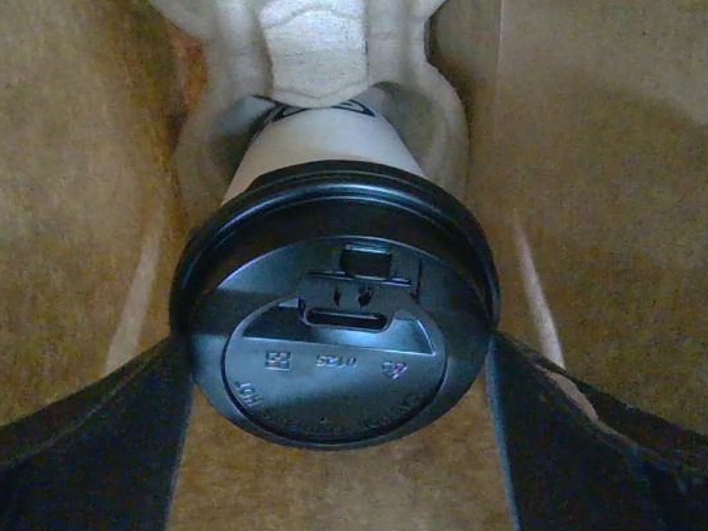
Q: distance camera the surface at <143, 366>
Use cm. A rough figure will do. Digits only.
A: 11
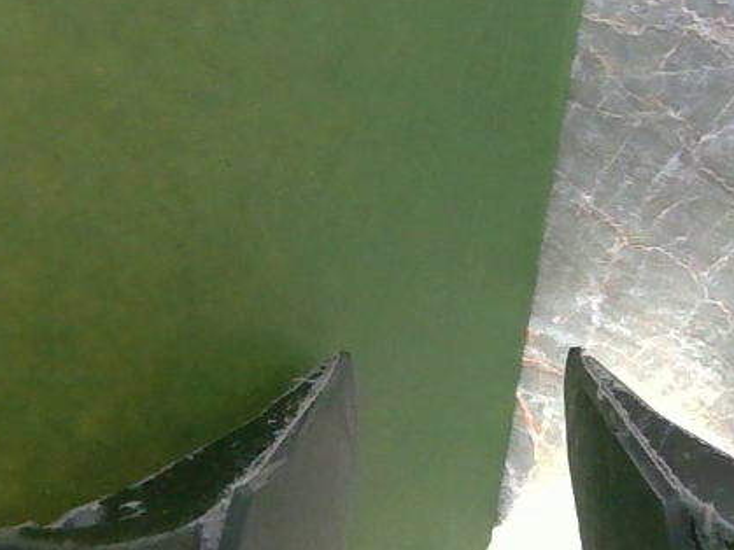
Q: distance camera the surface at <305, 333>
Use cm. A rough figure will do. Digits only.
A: 14
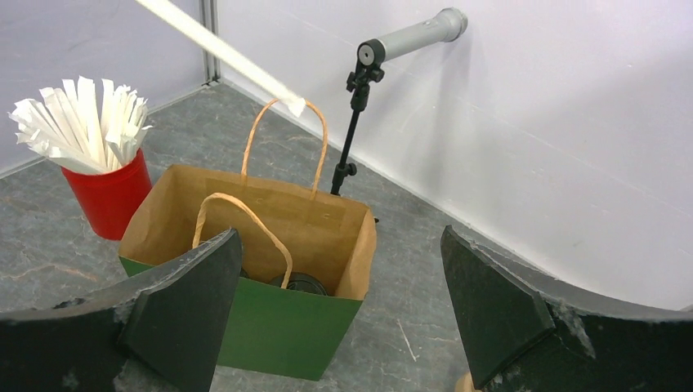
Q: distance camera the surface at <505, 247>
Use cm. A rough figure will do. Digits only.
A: 77
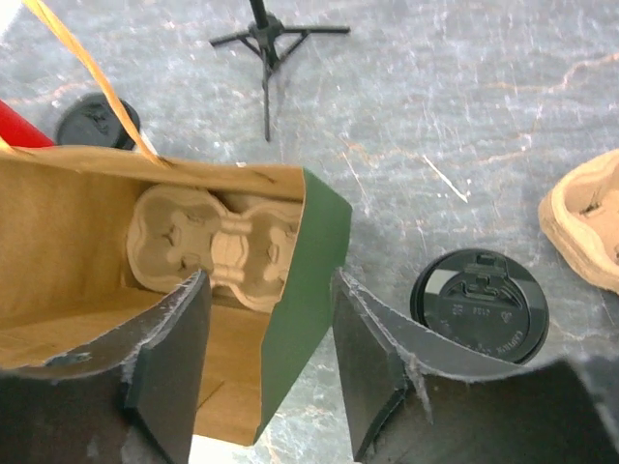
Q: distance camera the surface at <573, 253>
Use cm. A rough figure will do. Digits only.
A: 36
